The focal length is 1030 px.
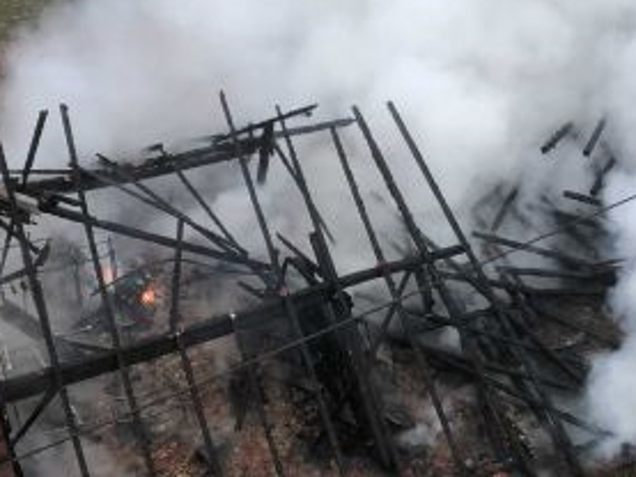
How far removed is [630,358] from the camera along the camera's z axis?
10.5m

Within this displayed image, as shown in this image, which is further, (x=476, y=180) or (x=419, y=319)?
(x=476, y=180)

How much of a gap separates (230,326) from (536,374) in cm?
306

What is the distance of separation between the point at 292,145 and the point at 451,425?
13.8 feet

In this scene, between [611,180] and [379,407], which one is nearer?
[379,407]

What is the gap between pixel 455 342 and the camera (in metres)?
11.3

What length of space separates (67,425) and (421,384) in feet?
11.5

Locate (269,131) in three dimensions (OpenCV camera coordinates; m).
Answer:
(-0.54, -1.24, 12.07)

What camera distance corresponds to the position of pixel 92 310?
12591mm

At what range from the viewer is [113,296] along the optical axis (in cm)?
1259

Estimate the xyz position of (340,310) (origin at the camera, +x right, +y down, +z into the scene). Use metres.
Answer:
(0.24, 0.72, 10.44)

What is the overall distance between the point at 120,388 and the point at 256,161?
13.3ft

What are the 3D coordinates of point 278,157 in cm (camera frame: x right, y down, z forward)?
(-47, -103, 1317)

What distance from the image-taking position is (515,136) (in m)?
13.9

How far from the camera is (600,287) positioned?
1161 centimetres

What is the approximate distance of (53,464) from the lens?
10683 mm

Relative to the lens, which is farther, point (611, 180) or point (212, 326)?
point (611, 180)

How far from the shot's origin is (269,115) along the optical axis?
14.9m

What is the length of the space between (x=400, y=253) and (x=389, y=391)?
2.08 meters

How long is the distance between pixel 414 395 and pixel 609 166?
14.5ft

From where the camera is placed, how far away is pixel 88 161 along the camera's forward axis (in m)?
13.9
